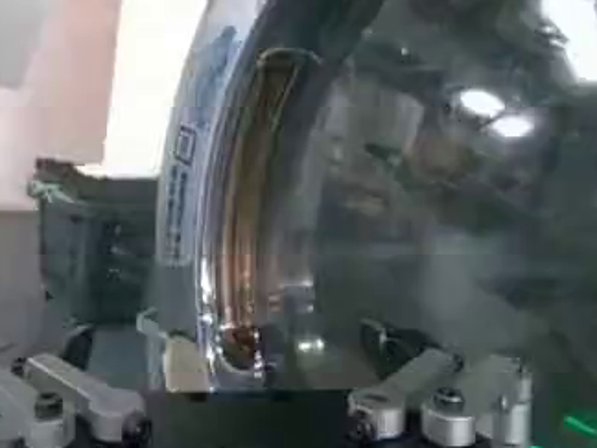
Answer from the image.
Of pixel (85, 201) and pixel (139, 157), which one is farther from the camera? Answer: pixel (139, 157)
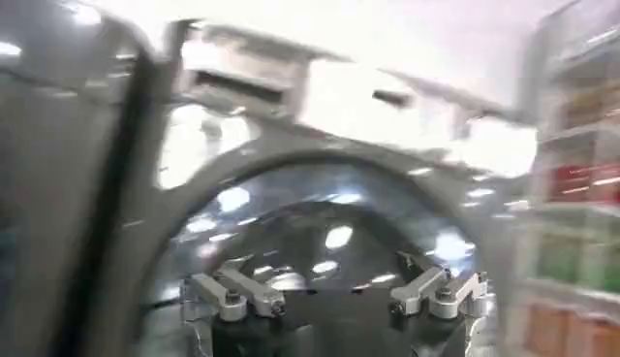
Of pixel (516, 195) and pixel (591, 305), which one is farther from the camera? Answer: pixel (591, 305)
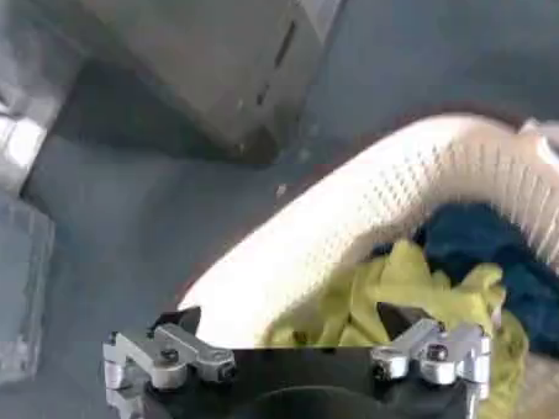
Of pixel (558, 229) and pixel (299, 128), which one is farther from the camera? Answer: pixel (299, 128)
